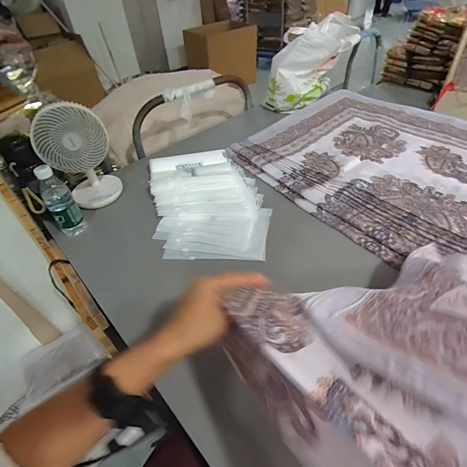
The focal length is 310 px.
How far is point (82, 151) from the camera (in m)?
0.723
